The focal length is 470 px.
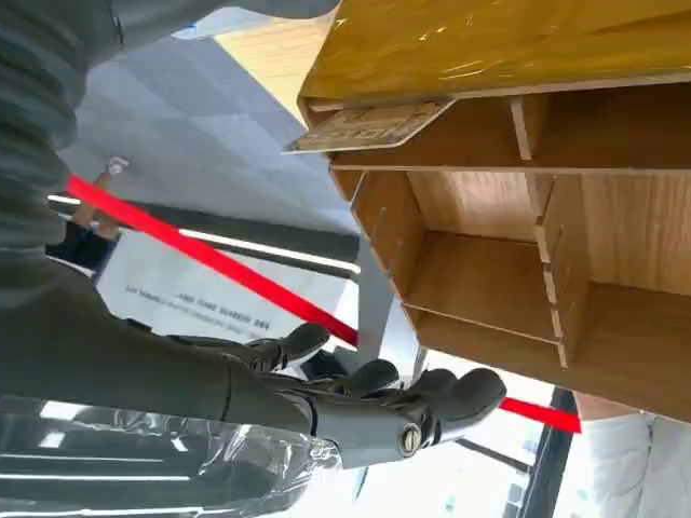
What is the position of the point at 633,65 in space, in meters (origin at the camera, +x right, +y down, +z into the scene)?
(0.083, -0.056, 0.129)

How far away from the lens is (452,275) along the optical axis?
0.280 m

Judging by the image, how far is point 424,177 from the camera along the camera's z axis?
0.272 metres

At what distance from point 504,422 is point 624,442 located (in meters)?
2.731

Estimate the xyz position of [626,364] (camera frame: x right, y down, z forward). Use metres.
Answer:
(0.144, 0.054, 0.228)

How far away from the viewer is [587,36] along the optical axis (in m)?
0.141

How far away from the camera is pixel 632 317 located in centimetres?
23.7

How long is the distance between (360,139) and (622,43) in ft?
0.279

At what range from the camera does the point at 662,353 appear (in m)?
0.222

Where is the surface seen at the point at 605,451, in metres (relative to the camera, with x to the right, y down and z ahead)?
(0.414, 0.308, 0.709)

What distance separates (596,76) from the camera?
135 millimetres

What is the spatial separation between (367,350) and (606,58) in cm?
115.3

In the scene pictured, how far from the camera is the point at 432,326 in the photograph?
29.9 cm

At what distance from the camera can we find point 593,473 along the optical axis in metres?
0.715

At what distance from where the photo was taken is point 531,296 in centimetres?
24.8

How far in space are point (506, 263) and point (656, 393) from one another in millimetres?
99

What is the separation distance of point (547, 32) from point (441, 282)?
160 millimetres

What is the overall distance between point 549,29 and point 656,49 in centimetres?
3.6
